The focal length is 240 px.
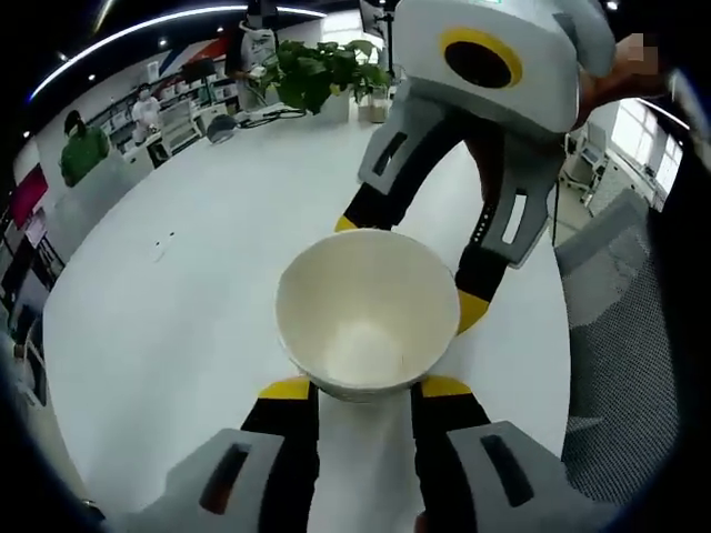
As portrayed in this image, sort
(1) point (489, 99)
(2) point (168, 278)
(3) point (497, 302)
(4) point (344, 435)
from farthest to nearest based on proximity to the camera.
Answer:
(2) point (168, 278) → (3) point (497, 302) → (4) point (344, 435) → (1) point (489, 99)

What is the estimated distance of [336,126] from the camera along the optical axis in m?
0.61

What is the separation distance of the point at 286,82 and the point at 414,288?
711 millimetres

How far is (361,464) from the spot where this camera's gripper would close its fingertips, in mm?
102

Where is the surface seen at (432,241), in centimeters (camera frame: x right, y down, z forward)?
(8.9, -3.0, 28.1)

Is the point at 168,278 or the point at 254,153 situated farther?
the point at 254,153

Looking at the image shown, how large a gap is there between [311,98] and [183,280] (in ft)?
1.91

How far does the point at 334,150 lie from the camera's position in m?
0.47

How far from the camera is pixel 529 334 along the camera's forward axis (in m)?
0.19

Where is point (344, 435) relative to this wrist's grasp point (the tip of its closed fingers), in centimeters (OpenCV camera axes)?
(-1.0, 8.2, 2.4)

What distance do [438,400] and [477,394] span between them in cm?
12.5

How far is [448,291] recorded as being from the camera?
9.5 centimetres

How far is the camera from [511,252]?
0.09 metres

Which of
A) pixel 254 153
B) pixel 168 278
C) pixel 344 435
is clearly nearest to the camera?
pixel 344 435

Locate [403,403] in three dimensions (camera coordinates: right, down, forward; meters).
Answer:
(0.034, 0.111, 0.164)

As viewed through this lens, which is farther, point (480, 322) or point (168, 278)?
point (168, 278)

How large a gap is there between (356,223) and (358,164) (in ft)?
1.08

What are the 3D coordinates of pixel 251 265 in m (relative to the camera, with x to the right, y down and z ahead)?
(-0.131, 0.000, 0.261)

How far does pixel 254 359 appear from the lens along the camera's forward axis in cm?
18.9

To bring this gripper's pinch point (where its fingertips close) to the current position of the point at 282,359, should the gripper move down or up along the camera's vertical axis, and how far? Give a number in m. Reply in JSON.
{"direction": "down", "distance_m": 0.033}

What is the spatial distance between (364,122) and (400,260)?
0.68 meters

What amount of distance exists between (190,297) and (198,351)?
77mm

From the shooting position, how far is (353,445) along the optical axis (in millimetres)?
143

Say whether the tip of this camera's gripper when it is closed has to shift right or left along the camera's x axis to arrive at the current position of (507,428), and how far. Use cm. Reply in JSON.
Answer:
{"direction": "right", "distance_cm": 4.9}

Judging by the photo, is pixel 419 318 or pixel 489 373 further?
pixel 489 373

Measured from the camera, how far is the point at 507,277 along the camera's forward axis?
0.24 meters

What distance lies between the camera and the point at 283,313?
0.09 meters
